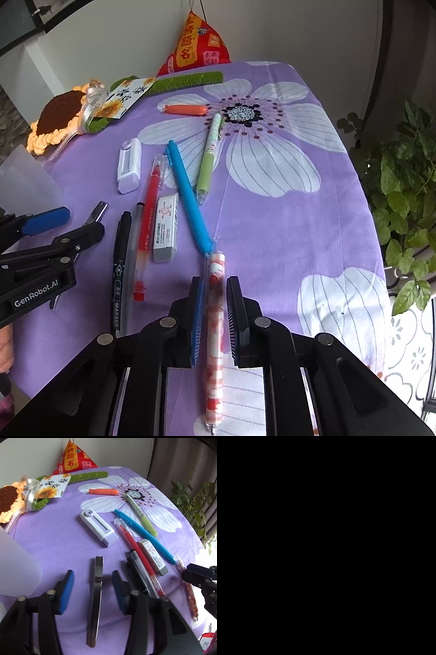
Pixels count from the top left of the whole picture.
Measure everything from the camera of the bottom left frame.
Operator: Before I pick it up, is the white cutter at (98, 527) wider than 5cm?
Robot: nope
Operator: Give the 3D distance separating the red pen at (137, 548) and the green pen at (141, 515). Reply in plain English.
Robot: About 7.4cm.
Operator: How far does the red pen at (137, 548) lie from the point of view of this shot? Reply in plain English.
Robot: That's 13.9cm.
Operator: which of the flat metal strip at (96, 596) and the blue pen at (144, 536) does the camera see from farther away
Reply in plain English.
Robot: The blue pen lies farther out.
